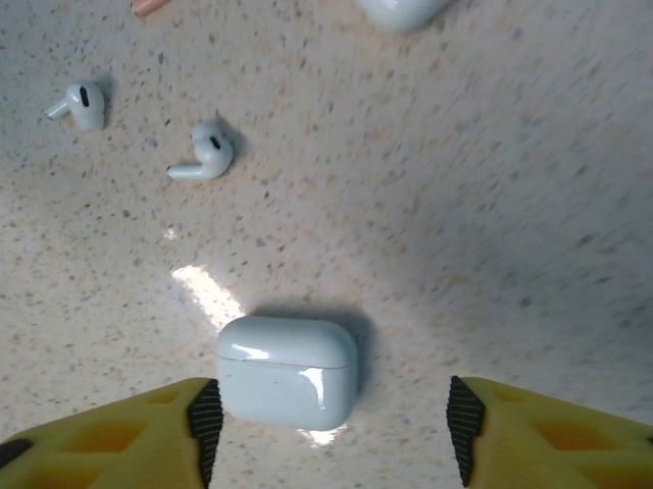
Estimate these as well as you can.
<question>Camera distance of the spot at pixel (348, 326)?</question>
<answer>Maybe 169 millimetres.</answer>
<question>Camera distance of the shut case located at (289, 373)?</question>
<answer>Maybe 154 millimetres.</answer>
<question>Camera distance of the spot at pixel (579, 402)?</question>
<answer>Maybe 150 millimetres.</answer>
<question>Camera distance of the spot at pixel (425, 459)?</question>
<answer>Maybe 165 millimetres.</answer>
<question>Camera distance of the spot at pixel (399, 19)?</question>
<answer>Maybe 146 millimetres.</answer>
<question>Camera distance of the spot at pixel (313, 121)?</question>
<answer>Maybe 168 millimetres.</answer>
